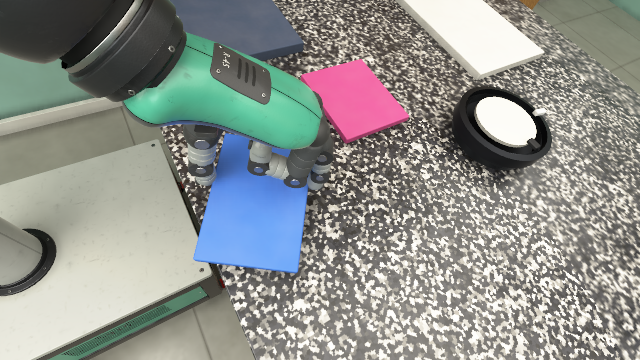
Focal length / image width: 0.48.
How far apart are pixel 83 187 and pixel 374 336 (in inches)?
34.91

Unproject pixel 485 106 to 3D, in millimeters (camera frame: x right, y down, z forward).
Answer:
(236, -105, 448)

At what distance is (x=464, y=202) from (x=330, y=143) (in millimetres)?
218

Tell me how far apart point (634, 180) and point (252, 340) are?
58.5 centimetres

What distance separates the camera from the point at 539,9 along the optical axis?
2.420 m

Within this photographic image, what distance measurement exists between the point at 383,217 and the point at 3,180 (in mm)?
1417

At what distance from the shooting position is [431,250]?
363mm

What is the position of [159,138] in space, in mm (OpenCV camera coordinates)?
(-668, -173, 1310)

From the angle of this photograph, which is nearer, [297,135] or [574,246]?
[297,135]

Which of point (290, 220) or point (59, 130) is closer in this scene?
point (290, 220)

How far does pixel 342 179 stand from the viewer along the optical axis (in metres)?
0.393

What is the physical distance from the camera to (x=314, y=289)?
1.050 ft

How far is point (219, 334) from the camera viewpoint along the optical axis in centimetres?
98.4

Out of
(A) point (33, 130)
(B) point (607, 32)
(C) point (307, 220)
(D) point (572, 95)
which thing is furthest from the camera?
(B) point (607, 32)

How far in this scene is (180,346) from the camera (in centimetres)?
95.2

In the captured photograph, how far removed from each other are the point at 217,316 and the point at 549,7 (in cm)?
313.5

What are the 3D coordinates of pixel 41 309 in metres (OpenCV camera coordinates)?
(-0.614, 0.286, 0.694)

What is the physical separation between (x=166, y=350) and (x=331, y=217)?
2.889 feet

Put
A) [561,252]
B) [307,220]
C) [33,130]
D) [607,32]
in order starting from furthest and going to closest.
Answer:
[607,32] → [33,130] → [561,252] → [307,220]

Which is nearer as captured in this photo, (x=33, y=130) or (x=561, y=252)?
(x=561, y=252)

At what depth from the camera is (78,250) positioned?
76.6 cm

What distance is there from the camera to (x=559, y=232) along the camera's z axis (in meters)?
0.404

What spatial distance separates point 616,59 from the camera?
221.9 centimetres
